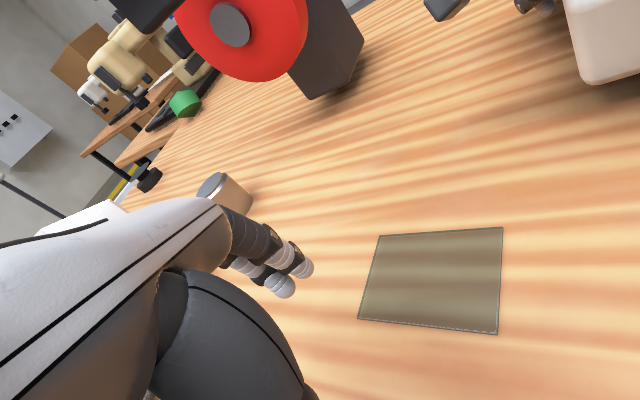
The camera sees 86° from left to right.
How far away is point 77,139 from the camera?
5278 millimetres

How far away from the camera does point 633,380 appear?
0.16 metres

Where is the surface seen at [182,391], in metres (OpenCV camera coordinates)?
(-0.030, 0.042, 0.075)

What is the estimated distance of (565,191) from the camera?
23.0 centimetres

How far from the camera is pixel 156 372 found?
0.07 metres

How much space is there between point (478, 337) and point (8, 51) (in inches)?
265.15

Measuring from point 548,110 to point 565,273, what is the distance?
0.482 feet

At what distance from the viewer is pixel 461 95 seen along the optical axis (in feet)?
1.18

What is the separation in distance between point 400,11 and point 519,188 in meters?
0.48

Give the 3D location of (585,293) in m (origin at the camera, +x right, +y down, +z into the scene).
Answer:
(0.145, 0.051, 0.188)

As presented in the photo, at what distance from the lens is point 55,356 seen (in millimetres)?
51

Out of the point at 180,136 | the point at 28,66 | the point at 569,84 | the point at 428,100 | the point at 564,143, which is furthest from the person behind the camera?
the point at 28,66

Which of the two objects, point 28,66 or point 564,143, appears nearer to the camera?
point 564,143

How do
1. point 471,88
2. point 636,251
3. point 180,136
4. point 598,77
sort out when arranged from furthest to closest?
point 180,136 > point 471,88 > point 598,77 > point 636,251

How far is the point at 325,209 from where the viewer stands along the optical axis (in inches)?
14.91

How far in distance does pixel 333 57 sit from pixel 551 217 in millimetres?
349

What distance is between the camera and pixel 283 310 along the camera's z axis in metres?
0.32

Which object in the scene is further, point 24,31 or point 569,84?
point 24,31

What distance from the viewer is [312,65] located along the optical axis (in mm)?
487

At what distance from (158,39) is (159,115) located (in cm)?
31.3

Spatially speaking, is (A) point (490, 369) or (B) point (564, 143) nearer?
(A) point (490, 369)

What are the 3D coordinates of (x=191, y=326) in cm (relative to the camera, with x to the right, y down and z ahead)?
(-2.8, 2.8, 7.6)

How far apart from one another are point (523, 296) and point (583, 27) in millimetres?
169
